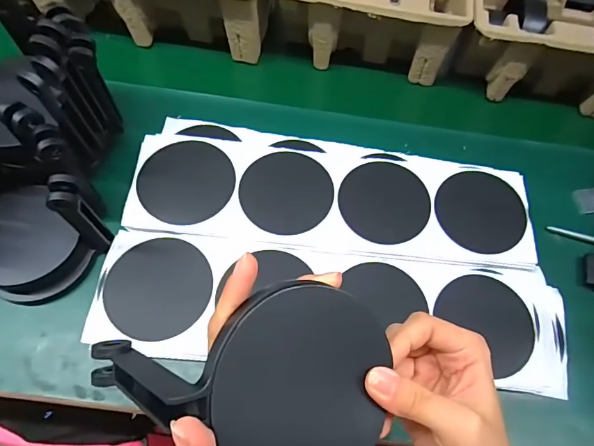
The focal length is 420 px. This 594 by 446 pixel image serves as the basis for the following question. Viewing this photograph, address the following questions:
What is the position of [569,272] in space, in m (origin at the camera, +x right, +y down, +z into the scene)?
(0.291, 0.052, 0.423)

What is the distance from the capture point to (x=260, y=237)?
1.345ft

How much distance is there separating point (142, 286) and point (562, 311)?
0.401m

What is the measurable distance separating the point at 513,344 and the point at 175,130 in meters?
0.413

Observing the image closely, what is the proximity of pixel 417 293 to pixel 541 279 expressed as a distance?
0.132 metres

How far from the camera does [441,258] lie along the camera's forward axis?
41.0 centimetres

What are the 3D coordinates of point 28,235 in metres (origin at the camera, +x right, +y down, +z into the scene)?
(-0.254, 0.012, 0.417)

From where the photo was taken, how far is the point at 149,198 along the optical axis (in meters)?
0.422

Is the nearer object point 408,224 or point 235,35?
point 408,224

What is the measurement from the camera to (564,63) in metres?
0.477

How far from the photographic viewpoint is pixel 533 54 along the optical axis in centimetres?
44.4

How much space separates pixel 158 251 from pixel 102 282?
0.178ft

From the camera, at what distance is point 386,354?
0.222 metres

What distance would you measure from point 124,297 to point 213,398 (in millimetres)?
233

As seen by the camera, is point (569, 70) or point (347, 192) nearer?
point (347, 192)

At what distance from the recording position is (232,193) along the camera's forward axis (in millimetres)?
426

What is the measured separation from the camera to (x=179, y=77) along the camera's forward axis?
576 millimetres

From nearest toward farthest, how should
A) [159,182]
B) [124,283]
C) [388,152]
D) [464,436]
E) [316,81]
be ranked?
[464,436] → [124,283] → [159,182] → [388,152] → [316,81]

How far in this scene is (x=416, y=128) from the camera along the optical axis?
49.4 cm

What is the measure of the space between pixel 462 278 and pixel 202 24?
43.6 centimetres

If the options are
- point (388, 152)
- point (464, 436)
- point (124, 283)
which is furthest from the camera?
point (388, 152)

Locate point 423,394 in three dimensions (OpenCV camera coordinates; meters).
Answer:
(0.067, 0.090, 0.214)
